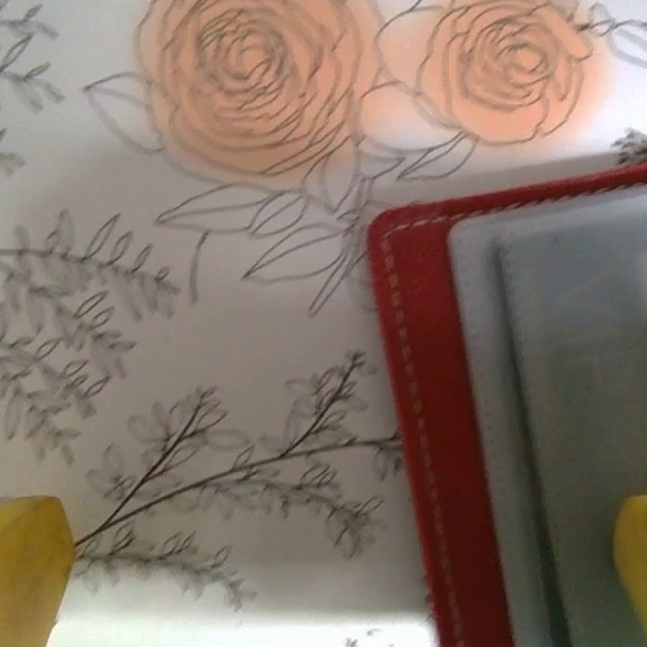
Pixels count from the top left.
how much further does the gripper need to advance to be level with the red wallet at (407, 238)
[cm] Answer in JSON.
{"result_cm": 2.1}
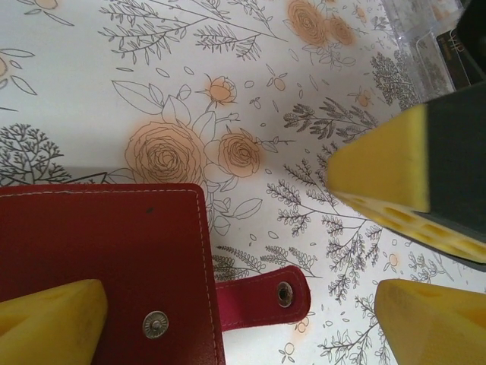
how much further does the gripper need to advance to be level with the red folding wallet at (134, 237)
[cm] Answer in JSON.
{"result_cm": 1.9}
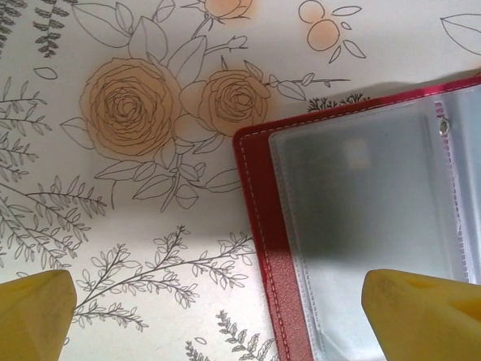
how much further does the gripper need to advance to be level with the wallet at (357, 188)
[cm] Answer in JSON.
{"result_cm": 4.1}
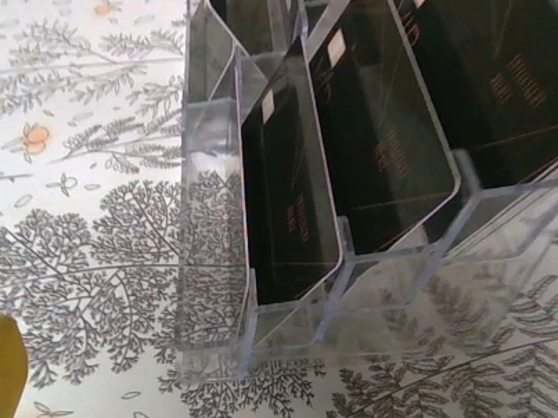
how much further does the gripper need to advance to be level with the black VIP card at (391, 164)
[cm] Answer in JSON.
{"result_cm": 5.0}
